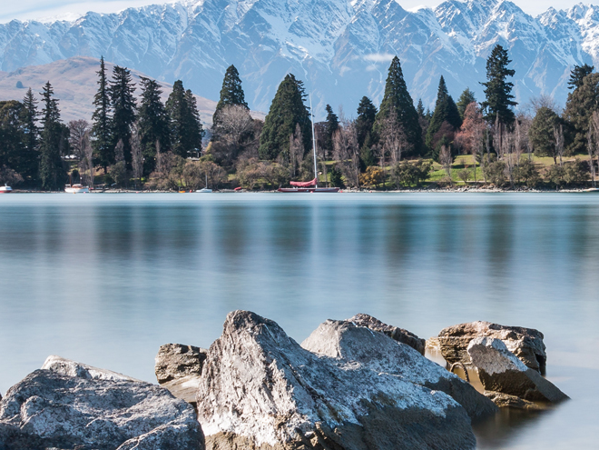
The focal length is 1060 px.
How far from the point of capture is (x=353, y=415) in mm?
9266

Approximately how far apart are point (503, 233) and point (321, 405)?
39.8m

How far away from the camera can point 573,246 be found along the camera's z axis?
39.8 meters

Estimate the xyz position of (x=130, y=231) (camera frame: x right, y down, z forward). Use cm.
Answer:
(-824, 34, 5399)

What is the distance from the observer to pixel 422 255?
36.5m

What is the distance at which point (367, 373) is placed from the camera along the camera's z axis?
10.0 meters

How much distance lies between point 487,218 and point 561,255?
87.5 ft

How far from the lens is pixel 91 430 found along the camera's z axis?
8.60 m

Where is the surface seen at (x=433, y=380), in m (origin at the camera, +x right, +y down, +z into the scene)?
(1.41, 1.64, 11.04)

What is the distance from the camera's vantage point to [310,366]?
949cm

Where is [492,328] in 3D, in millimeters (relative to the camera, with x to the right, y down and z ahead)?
(2586, 1395, 13955)

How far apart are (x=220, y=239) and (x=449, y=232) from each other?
10.6m

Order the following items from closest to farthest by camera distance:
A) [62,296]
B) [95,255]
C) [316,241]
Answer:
[62,296]
[95,255]
[316,241]

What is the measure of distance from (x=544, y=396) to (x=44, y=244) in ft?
115

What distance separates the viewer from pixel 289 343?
9710mm

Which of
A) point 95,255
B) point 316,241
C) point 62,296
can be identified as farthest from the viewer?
point 316,241

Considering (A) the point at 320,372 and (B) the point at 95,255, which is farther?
(B) the point at 95,255

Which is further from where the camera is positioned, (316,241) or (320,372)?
(316,241)

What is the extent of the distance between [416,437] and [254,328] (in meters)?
1.81

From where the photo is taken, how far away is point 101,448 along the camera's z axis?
8483 mm

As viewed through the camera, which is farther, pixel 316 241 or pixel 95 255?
pixel 316 241

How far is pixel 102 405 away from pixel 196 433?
32.1 inches

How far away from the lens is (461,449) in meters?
10.1
